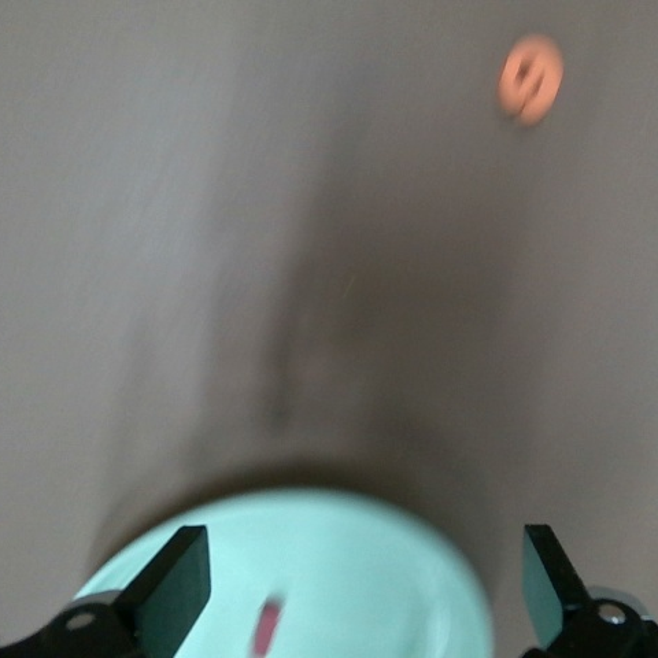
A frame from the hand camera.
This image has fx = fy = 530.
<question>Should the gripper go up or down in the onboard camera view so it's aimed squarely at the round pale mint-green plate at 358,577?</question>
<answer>Down</answer>
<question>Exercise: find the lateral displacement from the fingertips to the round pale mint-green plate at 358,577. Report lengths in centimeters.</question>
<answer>Left by 1.0 cm</answer>
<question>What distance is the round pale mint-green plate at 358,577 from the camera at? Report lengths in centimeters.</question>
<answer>Roughly 24.7 cm</answer>
